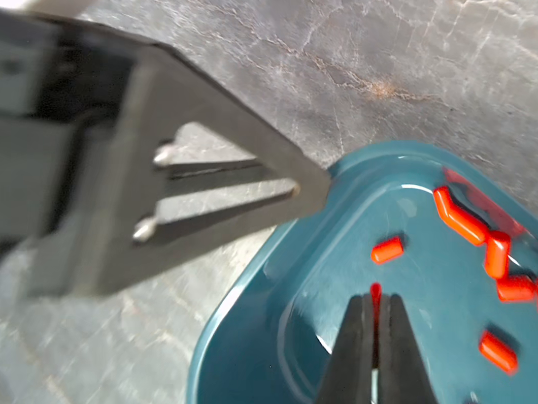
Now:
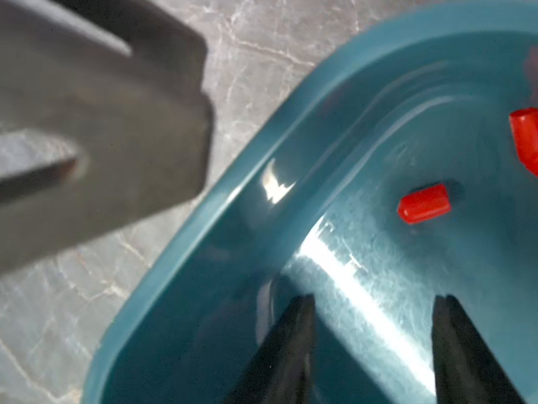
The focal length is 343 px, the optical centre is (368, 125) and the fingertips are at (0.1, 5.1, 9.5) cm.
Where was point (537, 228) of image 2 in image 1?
[455, 258]
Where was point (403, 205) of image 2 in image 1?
[374, 252]
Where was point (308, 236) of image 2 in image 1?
[311, 279]
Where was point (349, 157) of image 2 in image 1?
[338, 223]
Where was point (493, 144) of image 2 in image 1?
[425, 208]
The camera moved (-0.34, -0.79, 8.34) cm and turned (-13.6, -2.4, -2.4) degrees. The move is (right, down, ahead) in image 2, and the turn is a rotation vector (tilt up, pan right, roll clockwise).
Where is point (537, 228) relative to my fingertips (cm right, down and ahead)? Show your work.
In image 1: (455, 258)
Lens distortion: small
With the camera's turn undone = (455, 258) rotated by (13.6, 2.4, 2.4) degrees = (461, 175)
Shift in x = 461 - 537 = -76 px
Pixels from centre = 461 - 368 = 93 px
Depth = (focal length * move right - pixels from centre * move ahead) / shift = (343 * (-0.34) - 93 * 8.34) / (-76) = (-116.62 - 775.62) / (-76) = -892.24 / (-76) = 11.7 cm
Right of the camera ≈ 5.8 cm
Down from the camera ≈ 3.3 cm
Offset = (right, down, depth) - fingertips = (5.8, 3.3, 11.7) - (0.1, 5.1, 9.5) = (5.7, -1.8, 2.2) cm
Would the fingertips close on that exact spot? no
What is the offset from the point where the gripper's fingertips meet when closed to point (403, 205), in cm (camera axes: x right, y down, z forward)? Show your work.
In image 1: (374, 252)
Lens distortion: small, but non-square pixels can throw off triangulation
Estimated depth ≈ 12.3 cm
Right of the camera ≈ 1.2 cm
Down from the camera ≈ 2.7 cm
Offset = (right, down, depth) - fingertips = (1.2, 2.7, 12.3) - (0.1, 5.1, 9.5) = (1.1, -2.4, 2.8) cm
Would the fingertips close on that exact spot? no
